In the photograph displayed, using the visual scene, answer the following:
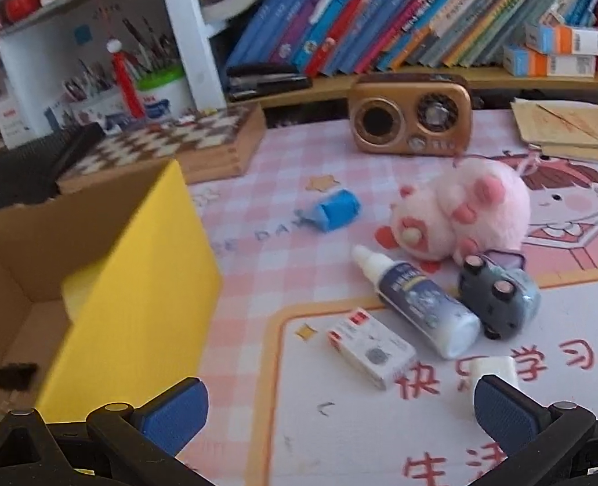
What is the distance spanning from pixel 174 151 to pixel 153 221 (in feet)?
0.94

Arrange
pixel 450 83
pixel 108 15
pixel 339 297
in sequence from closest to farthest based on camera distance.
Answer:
pixel 339 297, pixel 450 83, pixel 108 15

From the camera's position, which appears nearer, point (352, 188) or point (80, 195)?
point (80, 195)

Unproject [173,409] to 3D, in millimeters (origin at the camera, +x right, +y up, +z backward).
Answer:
(-37, -47, -116)

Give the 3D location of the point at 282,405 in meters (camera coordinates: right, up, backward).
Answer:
(-0.012, -0.103, -0.262)

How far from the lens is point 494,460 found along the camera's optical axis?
0.654 feet

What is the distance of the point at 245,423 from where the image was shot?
0.26m

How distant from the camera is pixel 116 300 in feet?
0.70

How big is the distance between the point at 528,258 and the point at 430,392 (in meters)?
0.15

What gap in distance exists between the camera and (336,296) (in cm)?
32.9

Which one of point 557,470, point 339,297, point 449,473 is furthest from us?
point 339,297

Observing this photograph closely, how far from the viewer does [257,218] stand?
44.2 centimetres

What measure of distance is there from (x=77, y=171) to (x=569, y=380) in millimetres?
632

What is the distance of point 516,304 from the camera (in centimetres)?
23.9

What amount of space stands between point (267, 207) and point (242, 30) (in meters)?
0.37

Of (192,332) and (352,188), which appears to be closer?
(192,332)

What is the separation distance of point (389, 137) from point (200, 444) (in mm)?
373

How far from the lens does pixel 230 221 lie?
1.467 ft

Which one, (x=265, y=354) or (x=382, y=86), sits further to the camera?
(x=382, y=86)

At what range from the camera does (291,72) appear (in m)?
0.64

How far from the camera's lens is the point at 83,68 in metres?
0.85

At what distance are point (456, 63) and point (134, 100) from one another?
0.52m

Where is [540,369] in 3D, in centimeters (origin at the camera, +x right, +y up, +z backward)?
(15.3, -7.9, -23.6)
